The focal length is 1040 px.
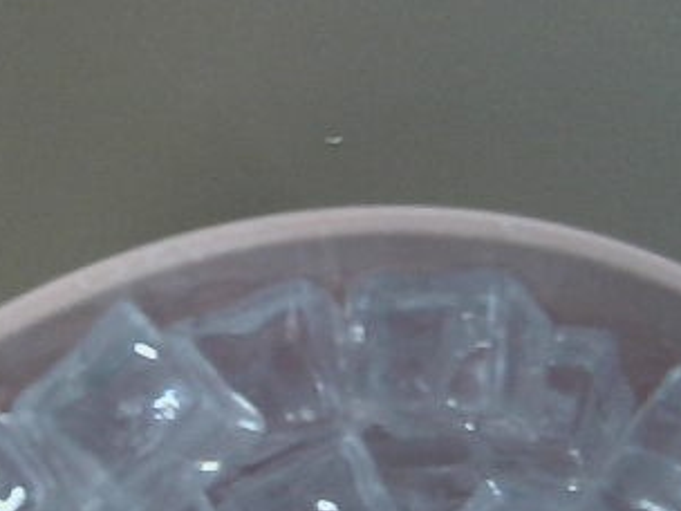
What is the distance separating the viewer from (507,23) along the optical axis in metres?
0.24

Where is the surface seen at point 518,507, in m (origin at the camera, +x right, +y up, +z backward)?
(0.027, -0.039, -0.163)

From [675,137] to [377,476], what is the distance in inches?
5.16

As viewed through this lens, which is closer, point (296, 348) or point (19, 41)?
point (296, 348)

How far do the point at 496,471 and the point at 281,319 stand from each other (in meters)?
0.04

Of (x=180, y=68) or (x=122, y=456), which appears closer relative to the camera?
(x=122, y=456)

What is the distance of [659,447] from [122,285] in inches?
3.33

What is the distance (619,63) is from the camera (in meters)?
0.25

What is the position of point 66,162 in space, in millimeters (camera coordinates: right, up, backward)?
(-57, 19, -213)

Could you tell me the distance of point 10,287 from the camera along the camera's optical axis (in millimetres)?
208

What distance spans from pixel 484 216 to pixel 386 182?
0.076 ft

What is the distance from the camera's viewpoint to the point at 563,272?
170mm

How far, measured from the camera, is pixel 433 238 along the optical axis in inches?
6.11

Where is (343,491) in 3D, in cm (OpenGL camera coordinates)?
(0.1, -3.6, -15.8)

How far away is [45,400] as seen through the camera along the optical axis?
14.7 centimetres

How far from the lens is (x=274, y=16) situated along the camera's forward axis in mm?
227

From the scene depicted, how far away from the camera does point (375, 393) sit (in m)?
0.16

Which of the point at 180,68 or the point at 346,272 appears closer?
the point at 346,272

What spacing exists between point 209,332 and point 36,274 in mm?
71

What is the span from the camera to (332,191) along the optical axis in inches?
8.98

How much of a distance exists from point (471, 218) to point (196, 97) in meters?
0.07
